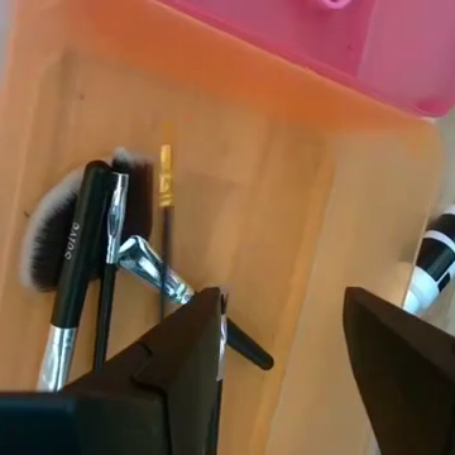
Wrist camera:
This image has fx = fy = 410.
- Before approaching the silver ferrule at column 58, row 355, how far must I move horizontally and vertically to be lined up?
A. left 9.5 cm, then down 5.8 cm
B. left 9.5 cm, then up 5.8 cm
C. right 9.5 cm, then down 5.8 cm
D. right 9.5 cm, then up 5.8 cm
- A. left 9.5 cm, then down 5.8 cm
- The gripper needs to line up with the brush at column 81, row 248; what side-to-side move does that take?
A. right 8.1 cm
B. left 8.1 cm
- B. left 8.1 cm
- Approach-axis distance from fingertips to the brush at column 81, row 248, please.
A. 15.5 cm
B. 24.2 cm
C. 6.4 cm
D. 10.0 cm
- C. 6.4 cm
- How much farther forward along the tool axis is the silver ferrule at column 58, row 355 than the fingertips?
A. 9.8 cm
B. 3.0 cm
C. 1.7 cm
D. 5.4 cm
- D. 5.4 cm
